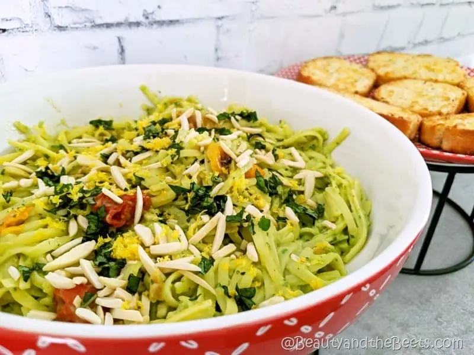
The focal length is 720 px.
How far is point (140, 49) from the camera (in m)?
0.450
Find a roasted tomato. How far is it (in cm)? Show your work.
Pixel: (120, 209)
Edges: (94, 210), (149, 207)
Size in pixels = √((149 - 94)² + (210 - 207)²) = 55 px
Actual size ≈ 2.5 cm
Depth = focal length · actual size / size in pixels = 720 · 2.5 / 55 = 32.7 cm
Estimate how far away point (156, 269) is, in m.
0.303
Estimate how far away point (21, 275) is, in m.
0.305
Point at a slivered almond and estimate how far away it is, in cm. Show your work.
Pixel: (71, 256)
Edges: (44, 270), (95, 244)
Size in pixels = √((95 - 44)² + (270 - 244)²) = 57 px
Actual size ≈ 2.5 cm
Depth = focal length · actual size / size in pixels = 720 · 2.5 / 57 = 31.6 cm
